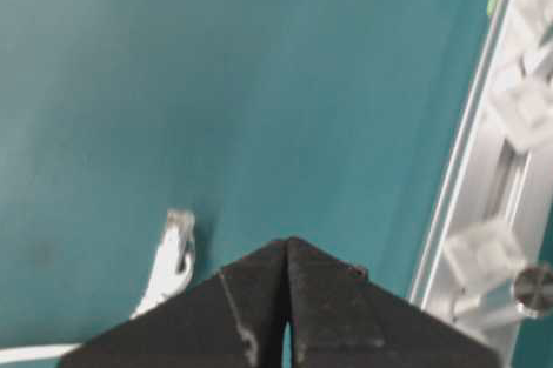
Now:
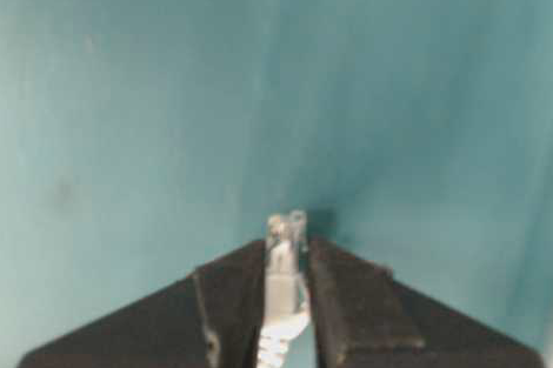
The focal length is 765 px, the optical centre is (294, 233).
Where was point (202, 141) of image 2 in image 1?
[151, 234]
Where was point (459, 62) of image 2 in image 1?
[329, 206]
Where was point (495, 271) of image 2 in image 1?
hidden
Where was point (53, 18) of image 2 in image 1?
[70, 144]
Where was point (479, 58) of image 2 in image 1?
[342, 204]
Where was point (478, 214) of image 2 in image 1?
hidden
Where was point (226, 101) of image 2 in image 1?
[172, 210]
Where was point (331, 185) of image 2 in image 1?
hidden
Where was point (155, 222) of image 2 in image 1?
[107, 285]
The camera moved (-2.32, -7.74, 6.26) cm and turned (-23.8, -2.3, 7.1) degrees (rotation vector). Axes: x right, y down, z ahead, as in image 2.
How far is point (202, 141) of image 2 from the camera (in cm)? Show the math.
Match in image 1: (151, 234)
Lens distortion: small
Corrected for the turn = (151, 234) rotated by (23.8, 2.3, -7.1) degrees = (152, -83)
Shift in y = -83 - 141 = -224 px
Pixels from centre = -83 - 233 = -316 px
Depth = (focal length * move down - pixels from centre * move ahead) / shift = (765 * (-7.74) - (-316) * 6.26) / (-224) = (-5921.1 - (-1978.16)) / (-224) = -3942.94 / (-224) = 17.6 cm
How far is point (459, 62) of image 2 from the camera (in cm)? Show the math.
Match in image 1: (329, 206)
Lens distortion: small
Corrected for the turn = (329, 206) rotated by (23.8, 2.3, -7.1) degrees = (340, -144)
Shift in y = -144 - 62 = -206 px
Pixels from centre = -144 - 233 = -377 px
Depth = (focal length * move down - pixels from centre * move ahead) / shift = (765 * (-7.74) - (-377) * 6.26) / (-206) = (-5921.1 - (-2360.02)) / (-206) = -3561.08 / (-206) = 17.3 cm
